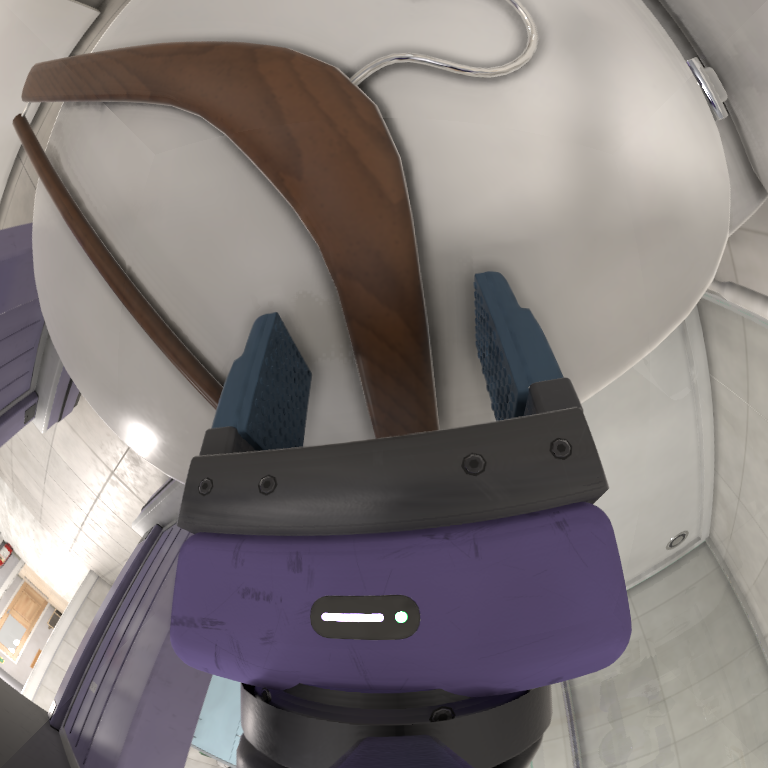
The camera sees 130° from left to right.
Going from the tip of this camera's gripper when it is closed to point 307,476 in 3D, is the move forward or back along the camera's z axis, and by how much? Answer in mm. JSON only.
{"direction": "back", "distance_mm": 62}

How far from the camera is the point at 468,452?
6.4 centimetres

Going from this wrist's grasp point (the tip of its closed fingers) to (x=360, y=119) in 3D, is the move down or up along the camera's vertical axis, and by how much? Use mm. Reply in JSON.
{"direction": "up", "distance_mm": 73}

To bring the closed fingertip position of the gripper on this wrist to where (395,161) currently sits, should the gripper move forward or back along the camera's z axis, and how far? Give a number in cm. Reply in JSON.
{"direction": "back", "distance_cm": 2.6}

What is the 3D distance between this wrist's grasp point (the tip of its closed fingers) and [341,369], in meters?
0.035

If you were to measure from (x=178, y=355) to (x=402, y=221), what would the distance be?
4.76 inches

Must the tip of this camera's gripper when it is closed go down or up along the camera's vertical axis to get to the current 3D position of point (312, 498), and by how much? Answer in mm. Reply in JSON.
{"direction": "down", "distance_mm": 44}

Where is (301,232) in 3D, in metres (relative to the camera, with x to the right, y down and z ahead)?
(-0.034, -0.062, 0.127)

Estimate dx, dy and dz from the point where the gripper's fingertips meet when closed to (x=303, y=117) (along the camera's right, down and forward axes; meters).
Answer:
(-0.029, -0.075, -0.035)

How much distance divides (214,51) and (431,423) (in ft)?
0.634

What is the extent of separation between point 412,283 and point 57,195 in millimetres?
205

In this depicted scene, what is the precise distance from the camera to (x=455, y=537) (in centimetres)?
5.4

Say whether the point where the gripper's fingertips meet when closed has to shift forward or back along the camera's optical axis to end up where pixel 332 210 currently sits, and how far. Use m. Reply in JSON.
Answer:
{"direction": "back", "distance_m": 0.019}

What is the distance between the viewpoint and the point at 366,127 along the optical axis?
97 mm

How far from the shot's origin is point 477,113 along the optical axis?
0.327 feet

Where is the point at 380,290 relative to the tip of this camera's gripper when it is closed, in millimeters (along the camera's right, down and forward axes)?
(-1, -14, -6)

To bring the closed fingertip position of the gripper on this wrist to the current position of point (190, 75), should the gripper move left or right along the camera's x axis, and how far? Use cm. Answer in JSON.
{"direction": "left", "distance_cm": 8.0}

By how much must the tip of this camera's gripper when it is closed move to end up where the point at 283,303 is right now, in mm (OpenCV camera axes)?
(-44, -14, 12)

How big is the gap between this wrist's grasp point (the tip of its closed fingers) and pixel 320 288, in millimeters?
33

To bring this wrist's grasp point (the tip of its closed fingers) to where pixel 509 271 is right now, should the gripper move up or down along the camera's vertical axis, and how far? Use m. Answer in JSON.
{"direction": "up", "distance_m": 0.025}
